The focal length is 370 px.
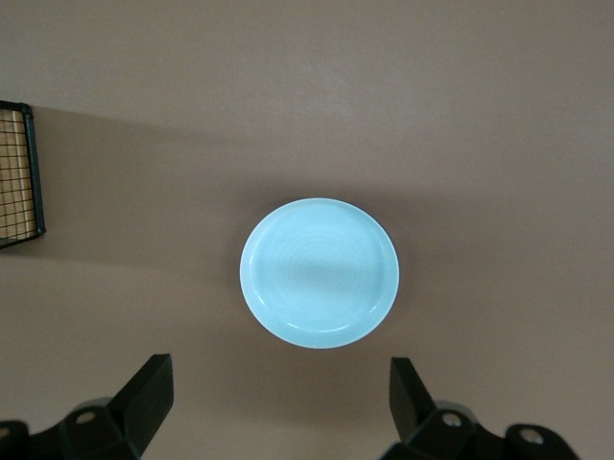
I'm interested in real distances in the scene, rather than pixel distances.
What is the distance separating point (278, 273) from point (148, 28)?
0.30 m

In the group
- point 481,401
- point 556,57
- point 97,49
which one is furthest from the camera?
point 481,401

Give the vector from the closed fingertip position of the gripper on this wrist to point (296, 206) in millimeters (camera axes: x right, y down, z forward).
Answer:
(-3, -88, 257)

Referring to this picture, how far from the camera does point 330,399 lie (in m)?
0.48

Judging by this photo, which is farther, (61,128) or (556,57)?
(61,128)

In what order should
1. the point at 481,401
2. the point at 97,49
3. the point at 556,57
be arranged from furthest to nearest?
1. the point at 481,401
2. the point at 97,49
3. the point at 556,57

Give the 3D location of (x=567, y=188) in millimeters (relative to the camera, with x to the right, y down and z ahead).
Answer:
(283, -47, 404)

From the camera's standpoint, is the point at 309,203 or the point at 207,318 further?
the point at 207,318

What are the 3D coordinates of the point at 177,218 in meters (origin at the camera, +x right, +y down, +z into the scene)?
(-0.156, -0.015, 0.441)

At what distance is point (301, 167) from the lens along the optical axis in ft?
1.37

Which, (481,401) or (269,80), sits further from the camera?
(481,401)

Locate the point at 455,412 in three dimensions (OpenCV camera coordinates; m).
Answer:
(0.042, 0.052, 0.106)

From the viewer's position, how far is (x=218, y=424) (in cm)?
50.5

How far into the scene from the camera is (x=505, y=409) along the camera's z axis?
1.545 ft

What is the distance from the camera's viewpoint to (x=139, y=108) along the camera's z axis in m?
0.41

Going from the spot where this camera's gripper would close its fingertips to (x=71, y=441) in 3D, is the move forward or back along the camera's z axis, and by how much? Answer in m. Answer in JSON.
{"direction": "back", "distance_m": 0.067}

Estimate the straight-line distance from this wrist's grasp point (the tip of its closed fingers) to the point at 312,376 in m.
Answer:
0.34

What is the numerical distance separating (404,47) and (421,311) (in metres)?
0.30

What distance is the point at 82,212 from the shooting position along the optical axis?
0.45 metres

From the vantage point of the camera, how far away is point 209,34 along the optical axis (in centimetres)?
39.1

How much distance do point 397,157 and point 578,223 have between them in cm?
21.6

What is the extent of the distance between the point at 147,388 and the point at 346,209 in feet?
1.04

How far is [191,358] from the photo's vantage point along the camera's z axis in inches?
19.07

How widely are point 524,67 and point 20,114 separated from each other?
21.66 inches

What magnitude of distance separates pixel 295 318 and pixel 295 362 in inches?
2.54

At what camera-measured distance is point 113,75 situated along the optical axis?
1.338 ft

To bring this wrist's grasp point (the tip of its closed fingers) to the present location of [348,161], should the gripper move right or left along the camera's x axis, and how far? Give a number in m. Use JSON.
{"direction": "right", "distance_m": 0.054}
